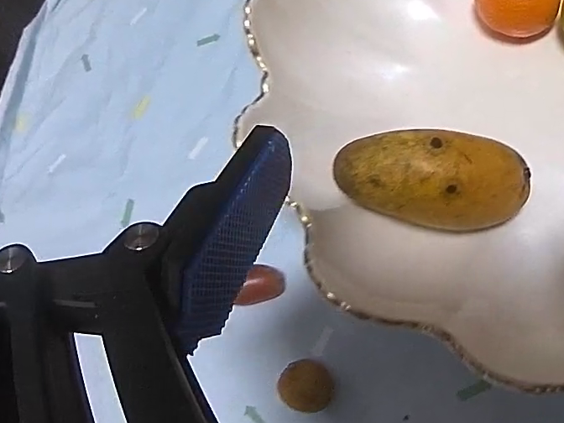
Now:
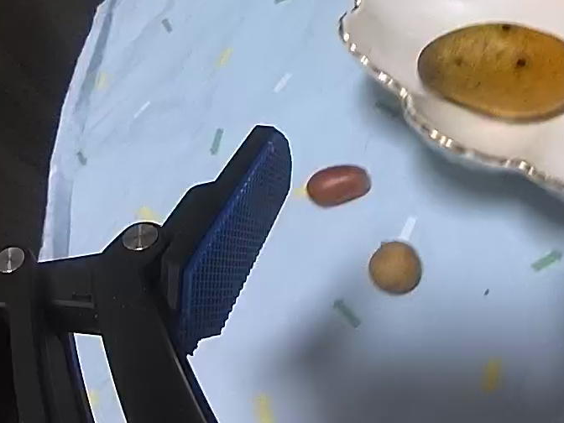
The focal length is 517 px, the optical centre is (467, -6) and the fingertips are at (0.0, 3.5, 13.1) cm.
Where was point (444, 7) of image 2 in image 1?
[377, 74]
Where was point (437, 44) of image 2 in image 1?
[353, 151]
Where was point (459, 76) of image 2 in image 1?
[376, 197]
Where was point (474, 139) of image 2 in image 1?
[387, 279]
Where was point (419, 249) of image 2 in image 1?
[334, 366]
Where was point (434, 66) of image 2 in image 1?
[348, 180]
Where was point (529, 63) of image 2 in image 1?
[461, 189]
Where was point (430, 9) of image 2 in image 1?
[361, 76]
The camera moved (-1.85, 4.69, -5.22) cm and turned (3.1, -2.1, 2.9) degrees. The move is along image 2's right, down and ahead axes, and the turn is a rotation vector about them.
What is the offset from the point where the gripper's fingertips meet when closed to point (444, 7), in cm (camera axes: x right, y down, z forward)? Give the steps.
In image 1: (377, 74)
Lens distortion: small
Without the rotation = (377, 74) rotated by (-3.1, 2.1, -2.9) degrees = (400, 106)
Disparity in y = 106 - 7 = 99 px
Pixels from centre = 106 - (-6) = 112 px
Depth = (focal length · move down - pixels from centre · move ahead) / disparity = (517 · 4.69 - 112 · (-5.22)) / 99 = (2424.73 - (-584.64)) / 99 = 3009.37 / 99 = 30.4 cm
Right of the camera = (x - centre x) · depth / focal length = (444 - 467) · 30.4 / 517 = -1.4 cm
Down from the camera = (y - centre y) · depth / focal length = (7 - (-6)) · 30.4 / 517 = 0.8 cm
From the fingertips = (right, down, depth) - fingertips = (-1.4, 0.8, 30.4) - (0.0, 3.5, 13.1) = (-1.4, -2.7, 17.3) cm
Is that point where the fingertips would close? no
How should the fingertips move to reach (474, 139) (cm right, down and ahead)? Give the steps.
In image 1: (387, 279)
Lens distortion: too large to triangulate
Depth ≈ 22.5 cm
Right of the camera ≈ 0.3 cm
Down from the camera ≈ 6.5 cm
From the fingertips = (right, down, depth) - fingertips = (0.3, 6.5, 22.5) - (0.0, 3.5, 13.1) = (0.3, 3.0, 9.4) cm
Is that point where the fingertips would close? no
